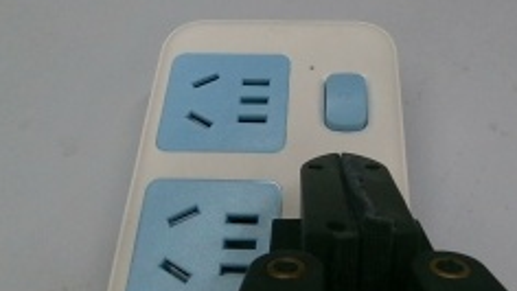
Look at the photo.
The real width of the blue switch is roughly 1.1 centimetres.
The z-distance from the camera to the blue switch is 13.1 centimetres.
